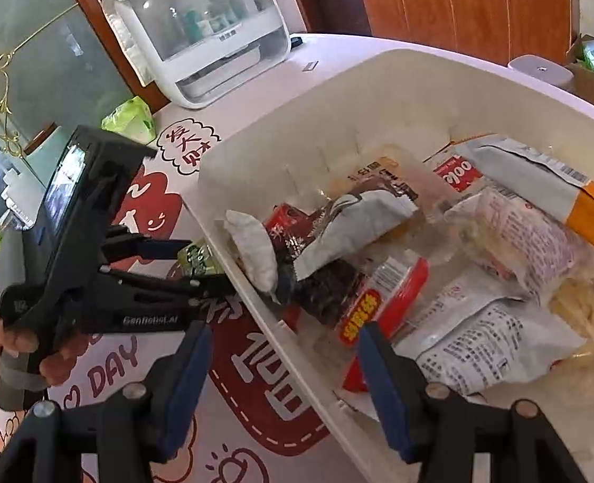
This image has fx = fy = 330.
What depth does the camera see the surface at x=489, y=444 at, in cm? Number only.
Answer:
6.3
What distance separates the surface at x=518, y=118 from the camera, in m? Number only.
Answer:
0.194
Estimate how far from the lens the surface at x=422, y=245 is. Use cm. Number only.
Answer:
17.9
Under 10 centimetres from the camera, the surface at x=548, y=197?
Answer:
Nope.
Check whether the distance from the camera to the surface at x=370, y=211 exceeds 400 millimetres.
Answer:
Nope.
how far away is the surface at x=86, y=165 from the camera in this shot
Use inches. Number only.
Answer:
5.0
